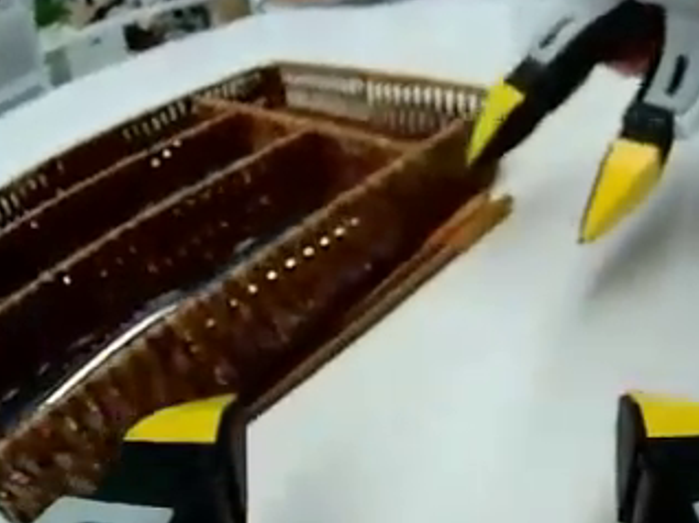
In this picture, how far from the camera is point (629, 23)? (in metres)
Point (629, 23) sits about 0.190 metres away.
Estimate the camera's range to point (502, 251). (in metres)
Roughly 0.238 metres from the viewpoint.
Report the depth value at point (416, 288). (in metres)
Looks like 0.225 metres.
Of point (308, 310) and point (223, 381), which lies nearer to the camera?
Pretty sure it's point (223, 381).
